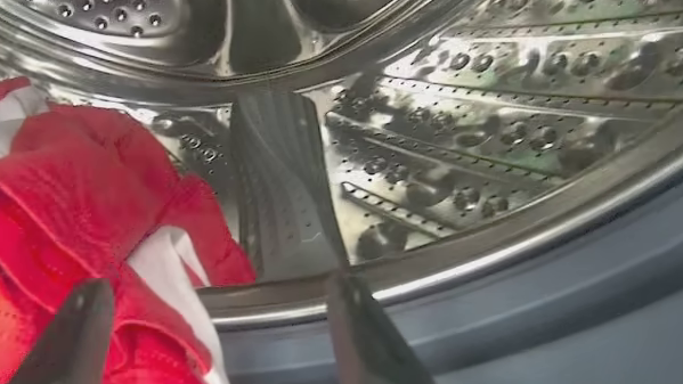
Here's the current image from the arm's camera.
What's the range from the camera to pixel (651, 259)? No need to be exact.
Depth: 0.15 m.
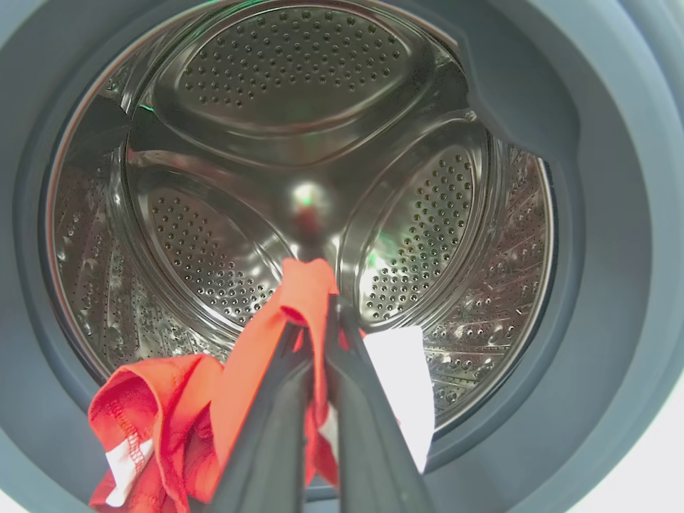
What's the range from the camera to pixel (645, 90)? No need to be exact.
Depth: 0.12 m.
